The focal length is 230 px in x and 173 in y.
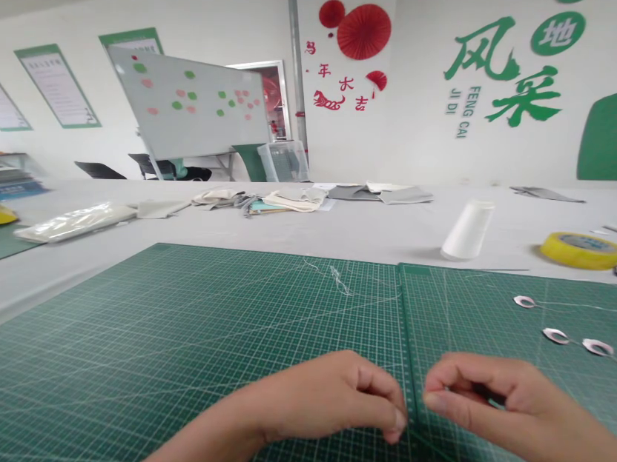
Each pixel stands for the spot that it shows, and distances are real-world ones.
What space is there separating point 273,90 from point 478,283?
3482 millimetres

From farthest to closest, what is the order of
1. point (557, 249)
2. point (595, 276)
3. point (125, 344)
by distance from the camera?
1. point (557, 249)
2. point (595, 276)
3. point (125, 344)

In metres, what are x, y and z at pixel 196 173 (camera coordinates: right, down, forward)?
(-1.990, -1.369, 4.128)

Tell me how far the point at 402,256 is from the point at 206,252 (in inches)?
18.37

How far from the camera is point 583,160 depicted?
237.4 cm

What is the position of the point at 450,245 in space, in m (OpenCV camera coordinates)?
(0.307, 0.039, 0.481)

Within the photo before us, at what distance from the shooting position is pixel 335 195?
3.056ft

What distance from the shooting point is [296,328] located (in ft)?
1.148

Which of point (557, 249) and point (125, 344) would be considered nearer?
point (125, 344)

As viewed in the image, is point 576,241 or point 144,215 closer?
point 576,241

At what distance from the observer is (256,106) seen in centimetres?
250.1

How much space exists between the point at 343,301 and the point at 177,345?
25.3 cm

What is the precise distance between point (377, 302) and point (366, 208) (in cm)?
48.7

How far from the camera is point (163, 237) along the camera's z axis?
2.259 feet

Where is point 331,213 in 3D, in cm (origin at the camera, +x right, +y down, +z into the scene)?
(8.2, -8.1, 77.0)

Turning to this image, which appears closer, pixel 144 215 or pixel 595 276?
pixel 595 276

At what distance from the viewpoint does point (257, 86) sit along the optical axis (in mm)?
2385

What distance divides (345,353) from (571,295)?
1.476 feet

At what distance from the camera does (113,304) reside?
447mm

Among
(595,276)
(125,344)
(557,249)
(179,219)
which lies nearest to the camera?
(125,344)

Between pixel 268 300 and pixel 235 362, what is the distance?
11.9 centimetres

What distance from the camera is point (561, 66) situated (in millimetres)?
1827

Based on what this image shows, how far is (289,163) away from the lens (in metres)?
2.703
